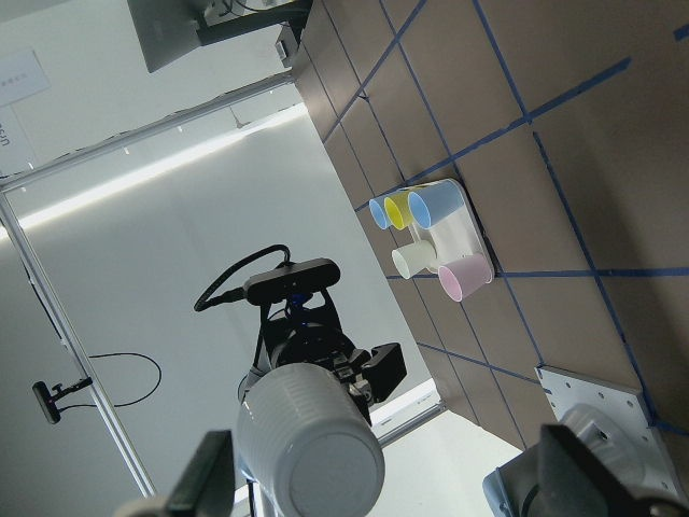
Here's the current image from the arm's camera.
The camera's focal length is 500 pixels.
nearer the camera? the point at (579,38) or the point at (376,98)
point at (579,38)
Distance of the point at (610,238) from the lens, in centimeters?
65.1
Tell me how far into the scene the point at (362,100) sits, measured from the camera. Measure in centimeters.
117.0
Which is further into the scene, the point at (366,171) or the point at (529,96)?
point at (366,171)
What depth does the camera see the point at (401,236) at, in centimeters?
133.9
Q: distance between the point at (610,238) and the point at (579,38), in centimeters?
25.4
